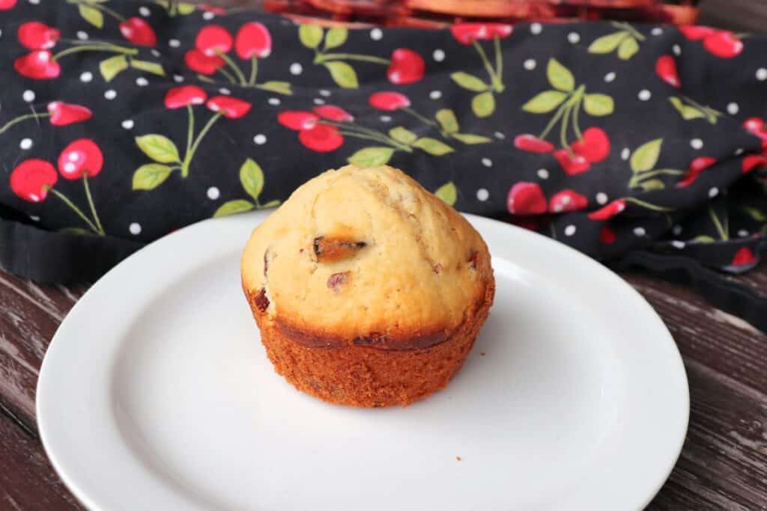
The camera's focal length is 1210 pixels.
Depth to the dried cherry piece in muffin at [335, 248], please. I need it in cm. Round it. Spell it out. Thirty-four centimetres.
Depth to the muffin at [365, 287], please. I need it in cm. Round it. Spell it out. Thirty-four centimetres.
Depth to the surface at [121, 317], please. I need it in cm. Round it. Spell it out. Thirty-eight centimetres.
